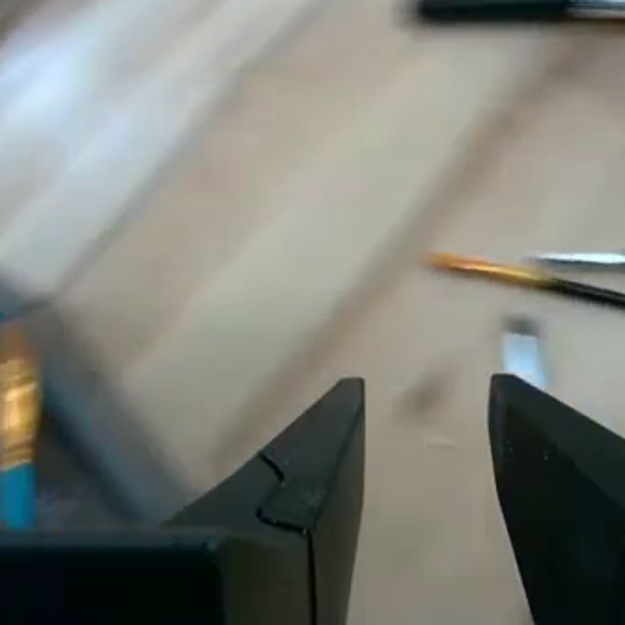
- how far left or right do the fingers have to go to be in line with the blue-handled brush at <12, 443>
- left by 13.8 centimetres
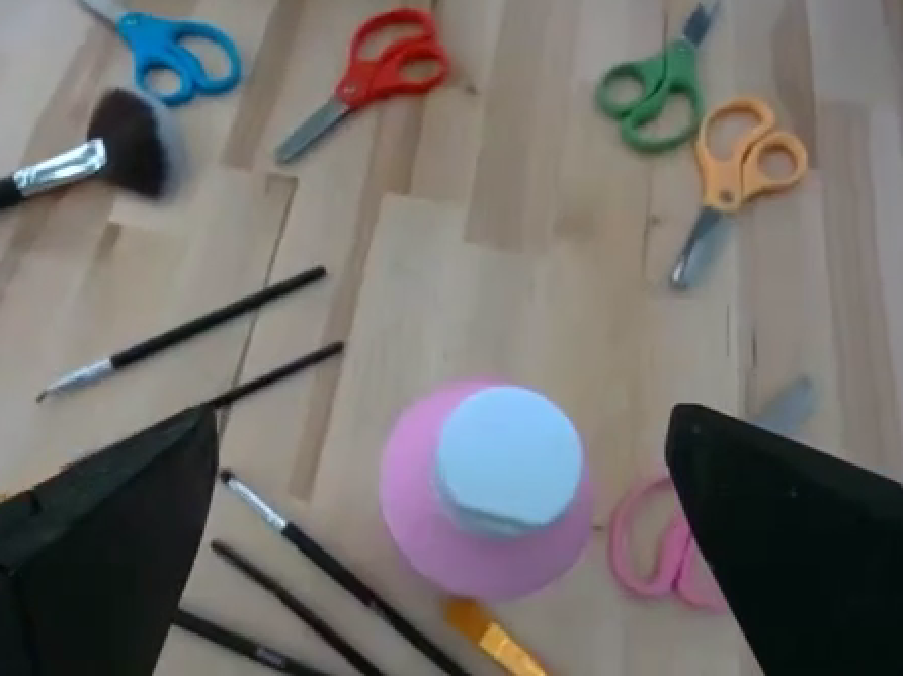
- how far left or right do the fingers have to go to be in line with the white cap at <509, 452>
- right by 1.3 centimetres
